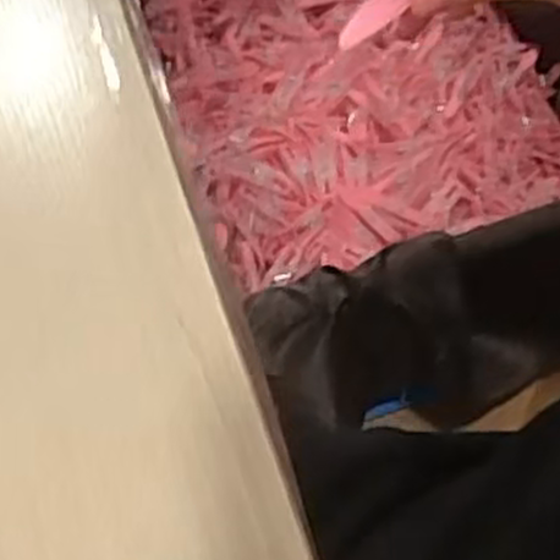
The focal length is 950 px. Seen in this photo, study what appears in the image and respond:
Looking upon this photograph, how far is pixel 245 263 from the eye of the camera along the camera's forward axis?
955 millimetres

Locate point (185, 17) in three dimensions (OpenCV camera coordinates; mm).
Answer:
(-114, -315, 1179)

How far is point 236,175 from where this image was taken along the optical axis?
95.4 centimetres

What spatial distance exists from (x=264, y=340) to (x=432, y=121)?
0.360 m

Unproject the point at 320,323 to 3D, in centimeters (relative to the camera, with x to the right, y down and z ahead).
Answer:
(3.1, 3.3, 71.9)

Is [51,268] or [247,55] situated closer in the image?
[51,268]

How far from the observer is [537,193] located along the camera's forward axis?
3.297 ft

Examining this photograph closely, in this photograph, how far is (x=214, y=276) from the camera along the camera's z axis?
0.351 metres

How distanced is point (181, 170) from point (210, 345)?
0.245ft

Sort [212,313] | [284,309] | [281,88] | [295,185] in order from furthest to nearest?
[281,88], [295,185], [284,309], [212,313]

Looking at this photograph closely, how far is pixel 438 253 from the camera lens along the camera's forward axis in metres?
0.708

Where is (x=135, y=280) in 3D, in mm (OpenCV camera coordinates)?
(-53, 0, 351)

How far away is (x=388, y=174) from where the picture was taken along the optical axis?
0.939 metres

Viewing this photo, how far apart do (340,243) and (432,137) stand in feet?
0.502

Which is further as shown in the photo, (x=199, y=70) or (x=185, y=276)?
(x=199, y=70)

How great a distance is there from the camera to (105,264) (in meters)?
0.353

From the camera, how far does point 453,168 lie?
956mm

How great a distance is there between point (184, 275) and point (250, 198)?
0.602m

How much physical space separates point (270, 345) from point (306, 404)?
0.096 metres

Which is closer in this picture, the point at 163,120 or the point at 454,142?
the point at 163,120

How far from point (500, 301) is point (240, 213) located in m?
0.285

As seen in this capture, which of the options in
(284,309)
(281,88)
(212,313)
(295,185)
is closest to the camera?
(212,313)

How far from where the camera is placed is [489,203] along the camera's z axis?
38.13 inches
